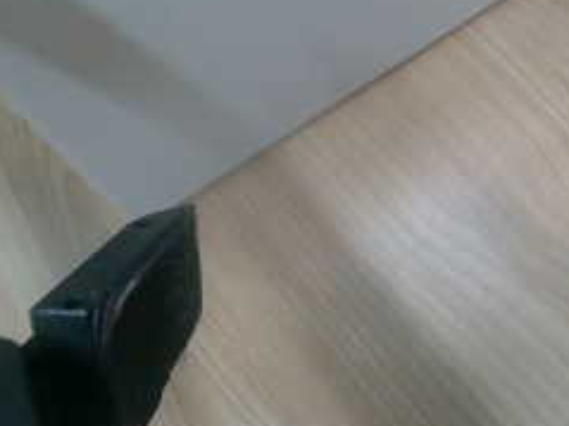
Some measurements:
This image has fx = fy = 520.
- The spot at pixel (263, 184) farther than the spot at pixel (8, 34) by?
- ~9.8 centimeters.
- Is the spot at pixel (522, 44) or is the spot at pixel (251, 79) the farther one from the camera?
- The spot at pixel (522, 44).
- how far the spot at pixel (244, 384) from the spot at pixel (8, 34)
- ~14.2 centimeters.
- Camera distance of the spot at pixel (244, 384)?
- ~20.6 centimeters.
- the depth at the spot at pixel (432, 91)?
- ~25.5 centimeters.
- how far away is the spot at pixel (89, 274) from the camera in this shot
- ~7.4 centimeters.
